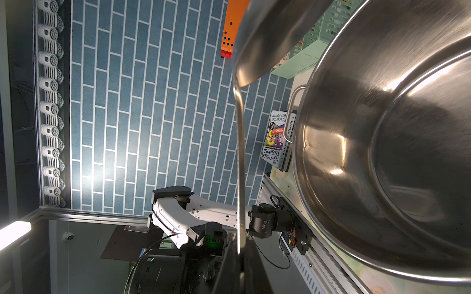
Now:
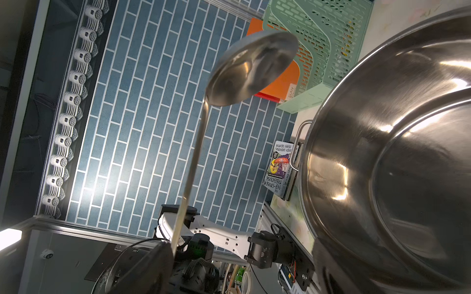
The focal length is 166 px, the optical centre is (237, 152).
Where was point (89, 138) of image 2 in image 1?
[76, 126]
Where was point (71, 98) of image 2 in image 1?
[47, 84]
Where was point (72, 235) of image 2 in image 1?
[81, 221]
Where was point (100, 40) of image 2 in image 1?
[63, 10]
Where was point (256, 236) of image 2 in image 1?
[255, 210]
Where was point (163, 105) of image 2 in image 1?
[148, 82]
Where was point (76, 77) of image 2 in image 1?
[47, 59]
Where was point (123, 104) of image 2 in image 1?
[104, 85]
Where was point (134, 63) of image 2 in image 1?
[107, 36]
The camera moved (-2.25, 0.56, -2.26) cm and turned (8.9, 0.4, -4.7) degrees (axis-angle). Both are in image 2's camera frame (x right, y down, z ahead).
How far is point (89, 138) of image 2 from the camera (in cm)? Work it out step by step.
In image 1: (76, 126)
Lens distortion: small
Corrected for the turn = (76, 126) rotated by (-8.9, -0.4, 4.7) degrees = (78, 139)
Shift in x = 78 - 89 = -11 px
Pixels from centre = 78 - 237 = -159 px
Depth = (focal length · move right - pixels from centre · move ahead) / shift = (166 · (-2.25) - (-159) · (-2.26)) / (-11) = (-373.5 - 359.34) / (-11) = -732.84 / (-11) = 66.6 cm
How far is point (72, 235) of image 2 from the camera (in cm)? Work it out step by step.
In image 1: (81, 221)
Lens distortion: small, but non-square pixels can throw off triangulation
Depth by eye ≈ 67.5 cm
